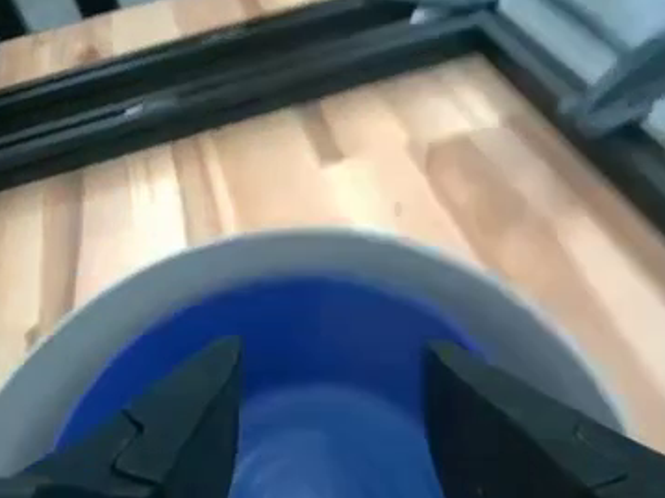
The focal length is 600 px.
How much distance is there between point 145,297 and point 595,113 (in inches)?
7.67

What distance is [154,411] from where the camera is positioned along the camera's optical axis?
72mm

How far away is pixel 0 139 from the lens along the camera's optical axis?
30.4 cm

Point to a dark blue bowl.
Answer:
(310, 365)

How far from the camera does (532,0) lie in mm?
2131

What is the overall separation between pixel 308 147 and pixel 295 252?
0.13 metres

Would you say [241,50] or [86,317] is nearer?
[86,317]

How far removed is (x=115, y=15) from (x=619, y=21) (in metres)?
1.96

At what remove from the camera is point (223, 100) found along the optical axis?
12.47 inches

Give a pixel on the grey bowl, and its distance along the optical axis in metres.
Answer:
(252,273), 0.182 metres

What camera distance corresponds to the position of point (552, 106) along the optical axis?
288 millimetres

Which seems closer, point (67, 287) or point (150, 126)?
point (67, 287)

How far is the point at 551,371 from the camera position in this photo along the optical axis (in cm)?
14.8

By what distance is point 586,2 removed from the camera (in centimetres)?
209.0

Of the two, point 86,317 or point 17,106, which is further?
point 17,106

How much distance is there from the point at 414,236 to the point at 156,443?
201 millimetres

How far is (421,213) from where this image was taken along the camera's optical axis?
0.26 m

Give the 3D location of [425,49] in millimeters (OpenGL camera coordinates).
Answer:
(49, 109, -334)

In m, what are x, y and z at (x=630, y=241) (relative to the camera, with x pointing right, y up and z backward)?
(0.115, 0.003, -0.242)
